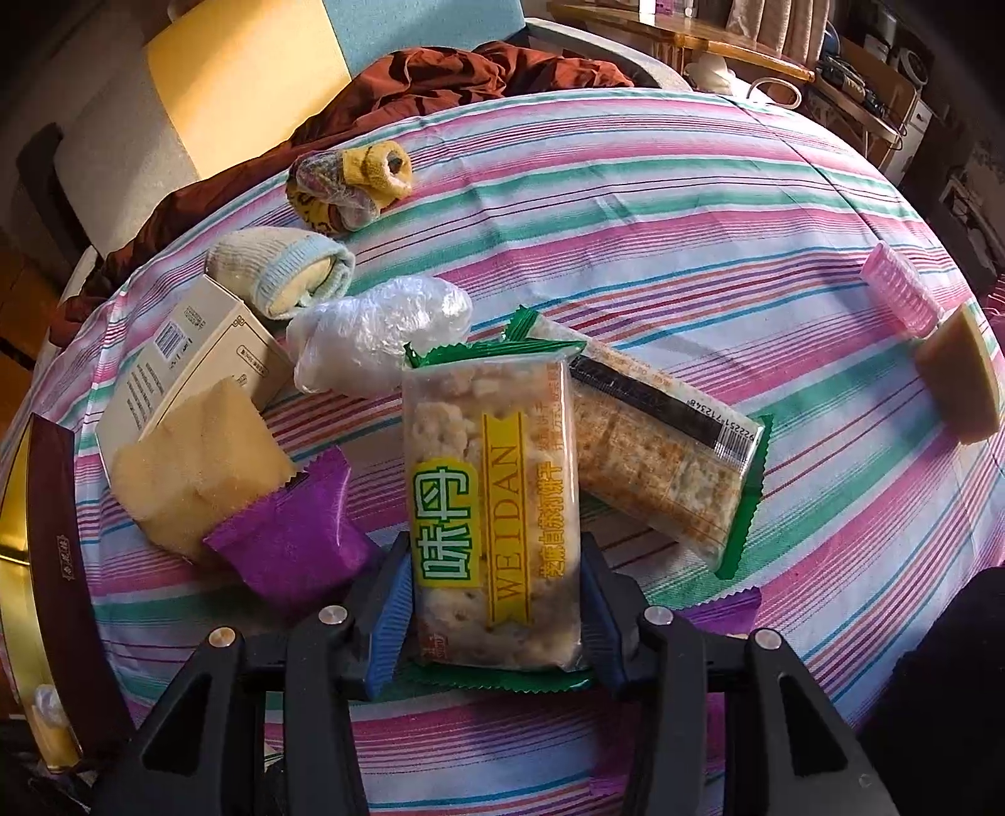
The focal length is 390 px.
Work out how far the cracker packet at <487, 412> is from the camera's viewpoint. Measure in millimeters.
106 millimeters.
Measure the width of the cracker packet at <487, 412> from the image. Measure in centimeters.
4.7 centimeters.
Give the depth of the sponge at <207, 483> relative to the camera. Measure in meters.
0.094 meters.
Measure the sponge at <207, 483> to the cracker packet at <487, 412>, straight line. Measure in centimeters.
8.9 centimeters.
